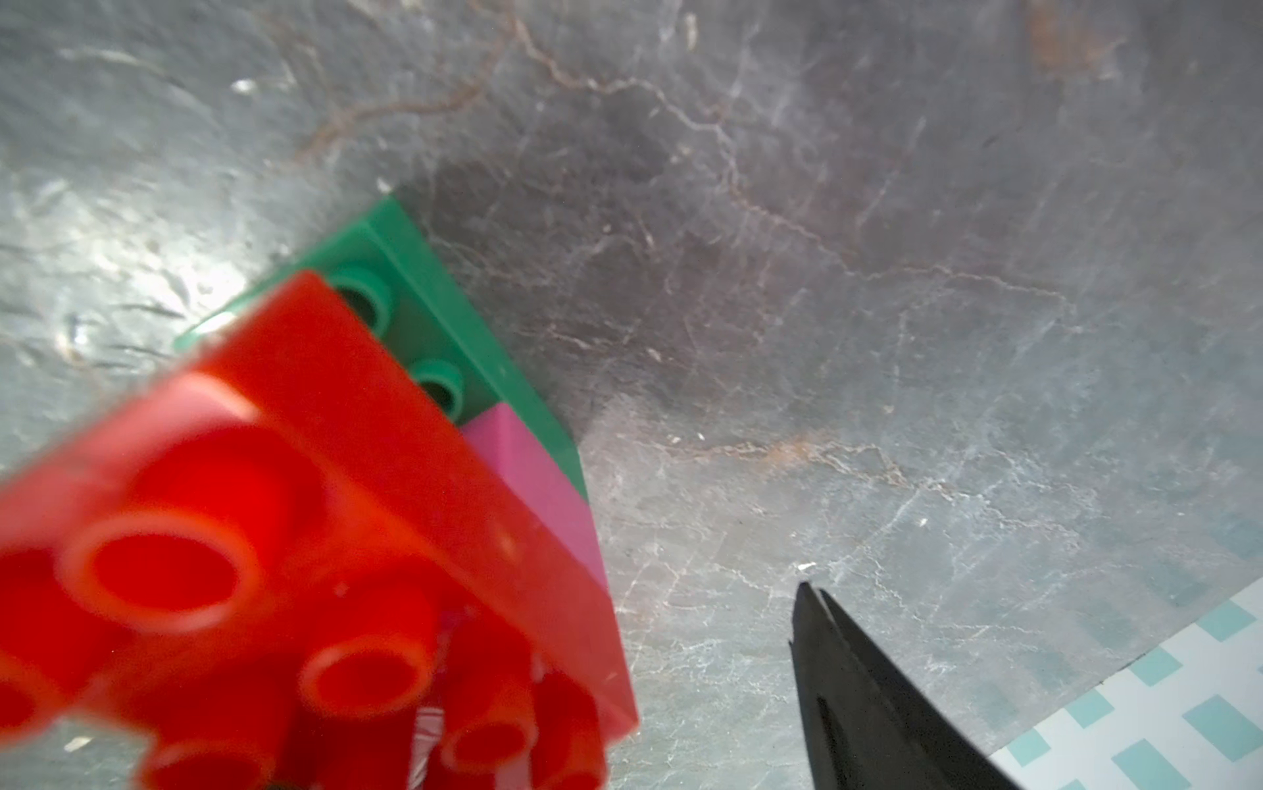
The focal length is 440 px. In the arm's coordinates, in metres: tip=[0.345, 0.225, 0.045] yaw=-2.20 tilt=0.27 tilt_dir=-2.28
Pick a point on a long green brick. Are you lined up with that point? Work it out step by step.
Long green brick: pixel (437, 273)
Going straight down, the gripper lands at: (610, 521)
Gap right in the image: about -0.032 m
Gap up in the image: about 0.068 m
Image right, in the arm's axes = (cos(yaw), sin(yaw)) = (cos(-2.20), sin(-2.20)) = (-0.589, -0.808)
Image up, in the arm's axes = (-sin(yaw), cos(yaw)) = (0.808, -0.589)
Move = gap right * image right + gap up * image up = -0.032 * (-0.589, -0.808) + 0.068 * (0.808, -0.589) = (0.074, -0.014) m
New position = tip + move = (0.345, 0.225) + (0.074, -0.014) = (0.419, 0.211) m
Distance to move = sqrt(0.074^2 + (-0.014)^2) = 0.075 m
Lined up (within 0.02 m)? 0.075 >= 0.02, so no
